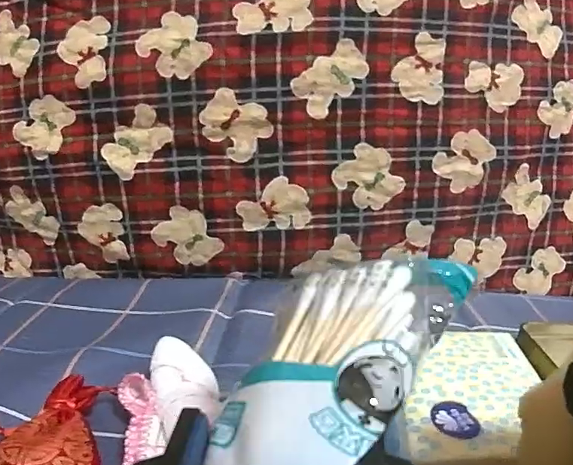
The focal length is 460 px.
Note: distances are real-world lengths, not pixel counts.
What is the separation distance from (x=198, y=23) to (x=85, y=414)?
0.365 m

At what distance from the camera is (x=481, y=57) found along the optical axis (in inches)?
17.40

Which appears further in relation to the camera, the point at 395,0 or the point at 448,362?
the point at 395,0

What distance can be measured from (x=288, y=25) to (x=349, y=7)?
63 millimetres

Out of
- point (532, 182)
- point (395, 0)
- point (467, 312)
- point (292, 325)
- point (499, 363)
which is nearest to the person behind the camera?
point (292, 325)

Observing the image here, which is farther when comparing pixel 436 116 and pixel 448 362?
pixel 436 116

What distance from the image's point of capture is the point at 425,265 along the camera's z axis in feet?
0.425

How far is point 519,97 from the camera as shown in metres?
0.455

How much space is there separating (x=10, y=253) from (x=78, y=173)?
0.163 metres

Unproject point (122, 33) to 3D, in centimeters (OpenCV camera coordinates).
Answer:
(-16.3, -20.9, 42.0)

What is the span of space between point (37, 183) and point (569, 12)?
64.7 centimetres

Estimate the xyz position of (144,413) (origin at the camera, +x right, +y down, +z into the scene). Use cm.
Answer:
(-7.4, 9.2, 21.7)

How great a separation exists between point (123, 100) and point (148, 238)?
6.04 inches

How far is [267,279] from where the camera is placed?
506mm

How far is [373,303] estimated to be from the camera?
4.78 inches

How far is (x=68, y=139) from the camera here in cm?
44.6

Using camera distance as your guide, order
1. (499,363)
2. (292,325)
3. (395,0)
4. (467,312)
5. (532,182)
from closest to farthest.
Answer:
(292,325)
(499,363)
(395,0)
(467,312)
(532,182)

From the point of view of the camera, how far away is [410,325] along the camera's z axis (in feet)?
0.382

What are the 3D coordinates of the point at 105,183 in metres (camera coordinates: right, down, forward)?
(-0.190, -0.057, 0.461)

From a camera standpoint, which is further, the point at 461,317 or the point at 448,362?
the point at 461,317

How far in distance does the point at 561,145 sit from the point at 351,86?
269mm

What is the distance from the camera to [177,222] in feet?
1.577

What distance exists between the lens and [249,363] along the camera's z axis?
337 mm
